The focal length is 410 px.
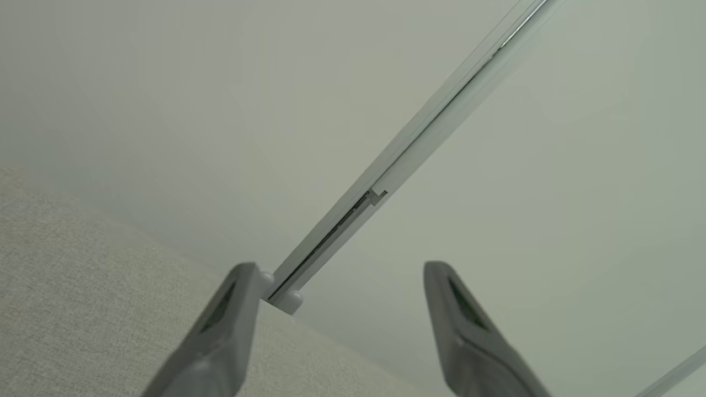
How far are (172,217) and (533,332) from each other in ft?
2.69

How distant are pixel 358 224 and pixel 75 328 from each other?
0.56 meters

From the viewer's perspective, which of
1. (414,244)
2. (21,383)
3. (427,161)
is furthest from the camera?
(414,244)

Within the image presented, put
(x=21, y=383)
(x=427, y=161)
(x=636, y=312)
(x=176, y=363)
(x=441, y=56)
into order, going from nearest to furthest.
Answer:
(x=176, y=363)
(x=21, y=383)
(x=441, y=56)
(x=427, y=161)
(x=636, y=312)

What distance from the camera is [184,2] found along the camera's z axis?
1.957 feet

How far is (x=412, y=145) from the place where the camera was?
0.74 meters

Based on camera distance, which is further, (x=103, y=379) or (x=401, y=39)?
(x=401, y=39)

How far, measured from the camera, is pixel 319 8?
2.060 feet

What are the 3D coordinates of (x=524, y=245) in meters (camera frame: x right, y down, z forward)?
(0.350, 0.096, 0.840)

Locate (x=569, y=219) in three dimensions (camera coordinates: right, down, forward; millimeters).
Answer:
(436, 42, 830)

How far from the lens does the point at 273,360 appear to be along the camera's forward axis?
0.36 m

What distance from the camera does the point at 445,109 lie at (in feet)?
2.36

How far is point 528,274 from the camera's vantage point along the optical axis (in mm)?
871

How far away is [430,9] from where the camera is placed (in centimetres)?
65.2

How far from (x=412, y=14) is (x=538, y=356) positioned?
81.7 centimetres

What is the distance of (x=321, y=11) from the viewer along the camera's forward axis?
0.63 meters

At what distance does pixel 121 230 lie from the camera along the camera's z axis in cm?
38.2

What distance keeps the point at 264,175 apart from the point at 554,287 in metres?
0.66

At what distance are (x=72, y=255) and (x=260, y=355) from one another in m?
0.17

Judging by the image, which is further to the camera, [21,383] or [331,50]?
[331,50]

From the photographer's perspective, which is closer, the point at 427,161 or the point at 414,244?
the point at 427,161

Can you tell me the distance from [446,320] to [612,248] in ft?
3.15

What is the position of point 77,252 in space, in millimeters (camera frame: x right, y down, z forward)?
(-213, 42, 313)
